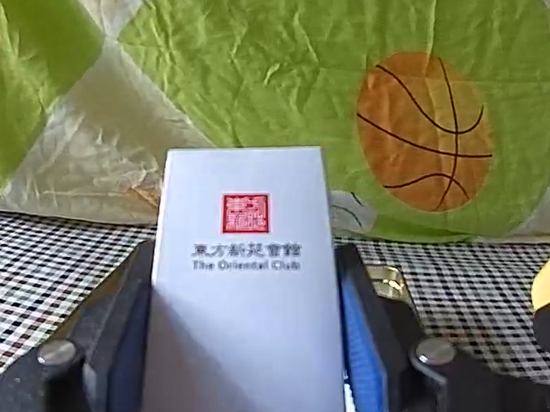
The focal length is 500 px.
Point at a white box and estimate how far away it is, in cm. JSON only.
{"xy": [244, 392], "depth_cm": 8.5}
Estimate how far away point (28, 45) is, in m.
0.463
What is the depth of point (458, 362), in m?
0.072
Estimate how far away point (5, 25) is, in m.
0.455
